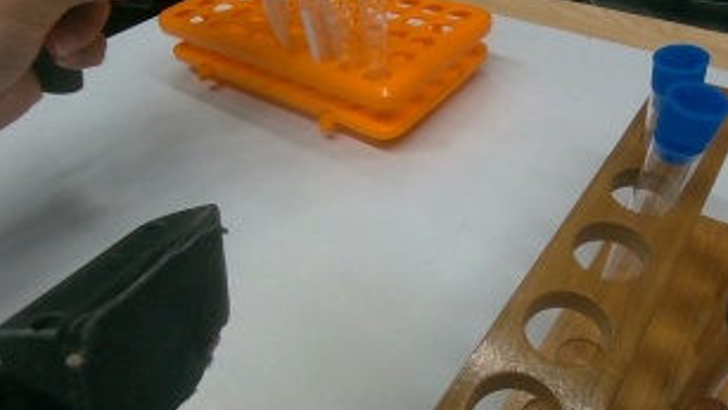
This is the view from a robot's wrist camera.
### How far does the blue cap located at (695, 107) lie from the point of view of this shot? Tell me briefly.
Around 141 millimetres.

### How far should the jaws open to grab the blue cap located at (695, 107)? Tell me briefly.
15 millimetres wide.

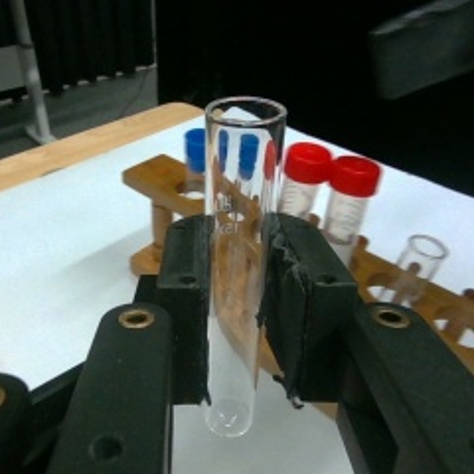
### How far does the red cap located at (356, 172) lie from the point of view of this shot? Tell me briefly.
Around 177 millimetres.

### How far should the jaws open to grab the red cap located at (356, 172)? Tell me briefly.
19 millimetres wide.

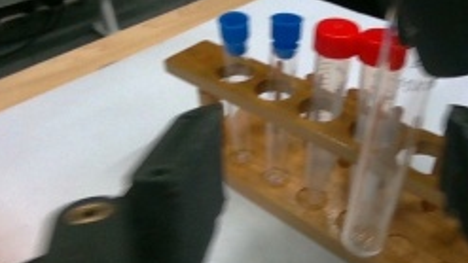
### How far does the red cap located at (336, 31) lie from the point of view of this shot? Tell me briefly.
Around 181 millimetres.

